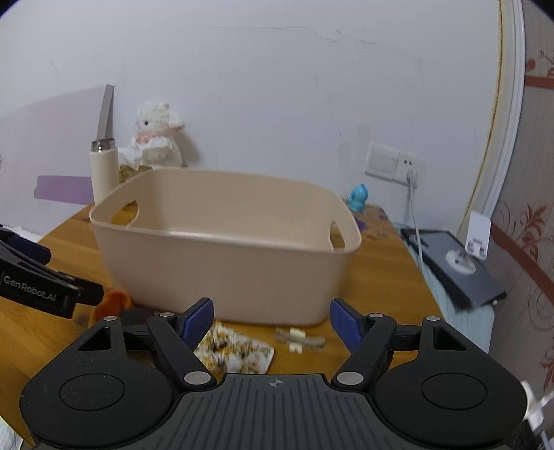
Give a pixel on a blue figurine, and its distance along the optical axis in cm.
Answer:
(358, 197), 61.2 cm

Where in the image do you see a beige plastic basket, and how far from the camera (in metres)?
(221,270), 0.228 metres

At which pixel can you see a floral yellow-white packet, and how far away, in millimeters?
(235,350), 228 millimeters

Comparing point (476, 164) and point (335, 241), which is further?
point (476, 164)

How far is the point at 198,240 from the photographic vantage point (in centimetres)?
20.8

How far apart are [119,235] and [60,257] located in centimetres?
23.9

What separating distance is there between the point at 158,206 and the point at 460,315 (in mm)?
656

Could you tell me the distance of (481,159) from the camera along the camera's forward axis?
58.0 cm

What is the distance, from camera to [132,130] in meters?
0.644

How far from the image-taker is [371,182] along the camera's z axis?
673 millimetres

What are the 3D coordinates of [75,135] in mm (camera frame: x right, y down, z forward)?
(-623, -336, 576)

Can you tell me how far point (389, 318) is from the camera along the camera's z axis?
0.093m

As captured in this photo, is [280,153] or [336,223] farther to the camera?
[280,153]

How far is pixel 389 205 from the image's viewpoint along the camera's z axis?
0.698 m

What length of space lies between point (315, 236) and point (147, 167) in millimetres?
426

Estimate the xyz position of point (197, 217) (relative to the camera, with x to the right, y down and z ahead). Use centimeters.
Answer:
(-12.8, -4.2, 41.1)

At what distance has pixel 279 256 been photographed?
21.9cm

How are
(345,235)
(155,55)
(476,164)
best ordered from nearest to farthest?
(345,235) < (155,55) < (476,164)

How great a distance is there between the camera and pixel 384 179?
663mm

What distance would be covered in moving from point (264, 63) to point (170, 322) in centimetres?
65.7

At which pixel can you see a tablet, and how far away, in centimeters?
[467, 285], 47.5 centimeters
